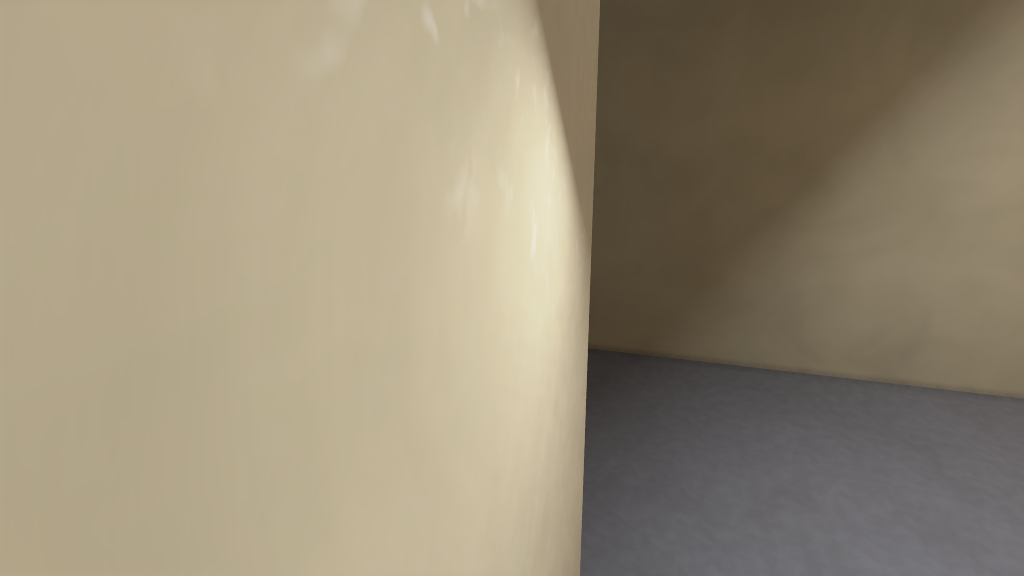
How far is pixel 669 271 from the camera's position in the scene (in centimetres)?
247.0

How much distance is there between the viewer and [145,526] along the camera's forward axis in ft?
0.300

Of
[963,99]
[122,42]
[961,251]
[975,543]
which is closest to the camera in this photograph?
[122,42]

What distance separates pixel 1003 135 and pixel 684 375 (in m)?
1.664

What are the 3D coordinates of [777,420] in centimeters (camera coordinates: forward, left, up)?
(215.8, -126.1, -62.9)

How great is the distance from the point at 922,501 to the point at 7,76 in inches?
97.43

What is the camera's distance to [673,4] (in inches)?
78.25

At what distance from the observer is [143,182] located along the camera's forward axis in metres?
0.086

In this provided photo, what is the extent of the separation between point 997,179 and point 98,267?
284.6 centimetres

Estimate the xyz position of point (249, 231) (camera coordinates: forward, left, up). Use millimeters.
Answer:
(110, 63, 14)

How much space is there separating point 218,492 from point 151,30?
99 millimetres

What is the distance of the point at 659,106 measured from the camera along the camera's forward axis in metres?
2.162

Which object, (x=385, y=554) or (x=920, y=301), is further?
(x=920, y=301)

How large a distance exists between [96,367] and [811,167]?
2542 millimetres

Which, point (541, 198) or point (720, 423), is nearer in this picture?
point (541, 198)

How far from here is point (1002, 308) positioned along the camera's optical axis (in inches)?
82.82

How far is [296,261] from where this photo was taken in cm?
12.6

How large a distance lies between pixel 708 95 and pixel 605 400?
5.069 feet

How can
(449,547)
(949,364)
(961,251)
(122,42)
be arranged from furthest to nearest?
(949,364), (961,251), (449,547), (122,42)

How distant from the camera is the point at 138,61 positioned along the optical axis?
0.083 metres

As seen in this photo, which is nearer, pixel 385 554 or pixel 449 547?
pixel 385 554

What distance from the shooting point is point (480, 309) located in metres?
0.276

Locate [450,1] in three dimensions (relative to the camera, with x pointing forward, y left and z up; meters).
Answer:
(0.204, 0.028, 0.128)
